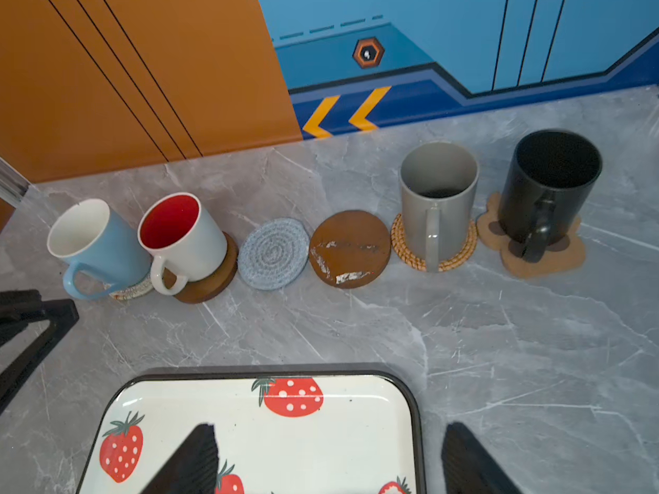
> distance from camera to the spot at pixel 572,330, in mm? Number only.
367
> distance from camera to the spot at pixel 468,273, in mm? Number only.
423
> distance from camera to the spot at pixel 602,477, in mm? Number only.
303
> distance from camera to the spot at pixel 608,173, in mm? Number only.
452
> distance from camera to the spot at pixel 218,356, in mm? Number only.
439
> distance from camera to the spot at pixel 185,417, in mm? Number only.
404
